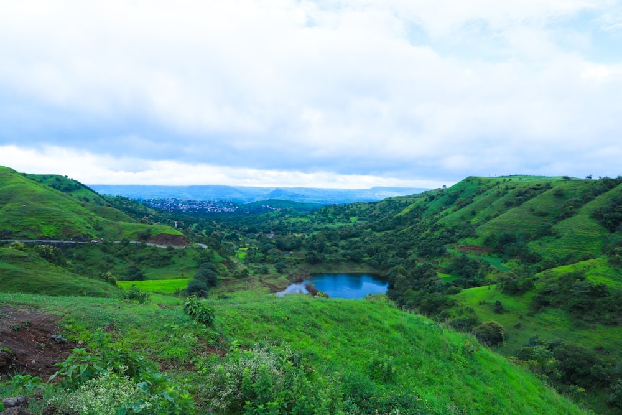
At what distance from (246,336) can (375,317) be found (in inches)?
309

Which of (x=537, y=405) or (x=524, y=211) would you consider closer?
(x=537, y=405)

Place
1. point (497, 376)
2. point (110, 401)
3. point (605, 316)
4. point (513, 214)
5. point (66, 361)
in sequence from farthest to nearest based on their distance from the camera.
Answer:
point (513, 214) → point (605, 316) → point (497, 376) → point (66, 361) → point (110, 401)

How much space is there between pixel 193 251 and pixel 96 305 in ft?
198

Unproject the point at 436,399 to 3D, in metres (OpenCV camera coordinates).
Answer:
(4.39, 6.73, 9.55)

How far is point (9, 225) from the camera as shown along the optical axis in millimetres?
58625

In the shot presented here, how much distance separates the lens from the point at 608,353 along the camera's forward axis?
3009cm

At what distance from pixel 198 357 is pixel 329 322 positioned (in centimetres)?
727

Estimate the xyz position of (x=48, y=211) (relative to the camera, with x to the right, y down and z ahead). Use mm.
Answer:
(-62983, 1044, 65375)

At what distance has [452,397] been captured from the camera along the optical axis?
10.8 meters

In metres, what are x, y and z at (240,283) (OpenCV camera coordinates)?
(-15.88, 17.07, 61.38)

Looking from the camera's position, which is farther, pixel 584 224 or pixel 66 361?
pixel 584 224

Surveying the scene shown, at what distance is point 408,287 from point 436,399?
5367 cm

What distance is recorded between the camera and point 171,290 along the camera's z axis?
48.0 meters

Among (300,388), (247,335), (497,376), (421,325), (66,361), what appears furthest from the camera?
(421,325)

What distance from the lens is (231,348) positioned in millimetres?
9484

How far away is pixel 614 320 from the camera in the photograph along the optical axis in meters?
34.1

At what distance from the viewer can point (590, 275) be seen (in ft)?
136

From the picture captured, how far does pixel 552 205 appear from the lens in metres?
77.2

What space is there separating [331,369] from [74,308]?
10.1 metres

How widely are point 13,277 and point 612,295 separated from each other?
64670mm

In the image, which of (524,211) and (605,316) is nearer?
(605,316)

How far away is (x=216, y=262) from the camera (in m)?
67.1
